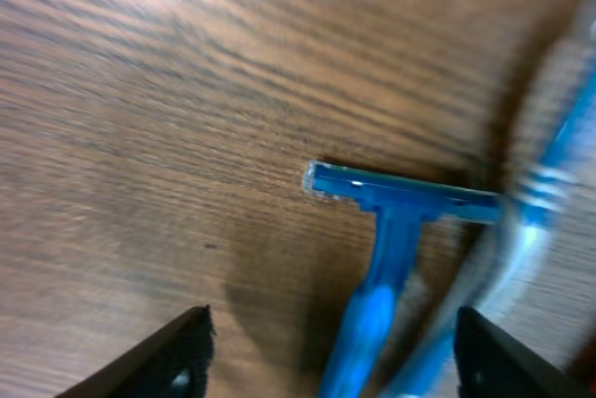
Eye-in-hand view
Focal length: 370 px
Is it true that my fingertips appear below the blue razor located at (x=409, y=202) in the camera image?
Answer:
yes
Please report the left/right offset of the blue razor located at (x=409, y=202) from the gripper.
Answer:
right by 1.6 cm
